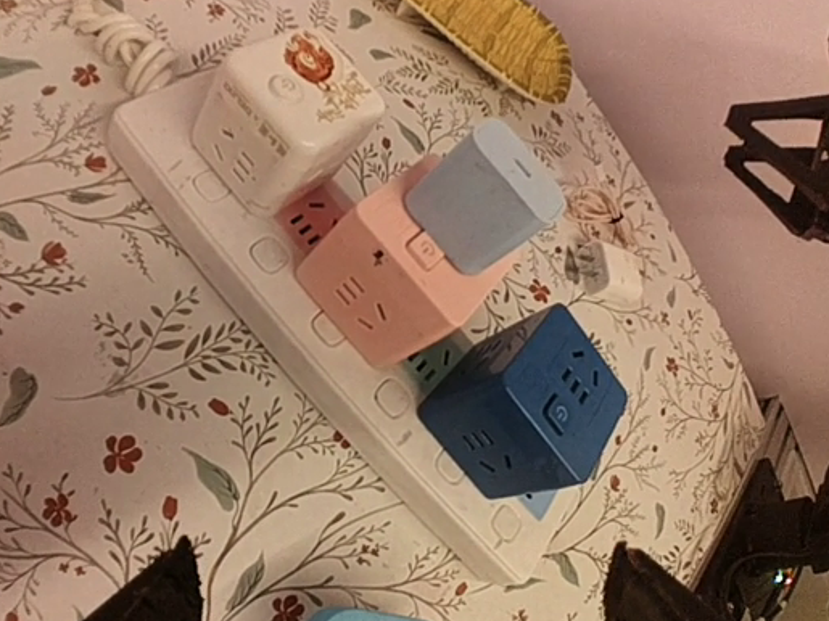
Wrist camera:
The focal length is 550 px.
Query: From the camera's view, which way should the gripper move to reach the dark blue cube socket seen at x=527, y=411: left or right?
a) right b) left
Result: a) right
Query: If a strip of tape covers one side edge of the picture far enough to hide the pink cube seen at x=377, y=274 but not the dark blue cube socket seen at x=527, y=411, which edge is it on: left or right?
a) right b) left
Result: b) left
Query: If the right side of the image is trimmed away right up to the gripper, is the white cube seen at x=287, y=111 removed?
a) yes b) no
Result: b) no
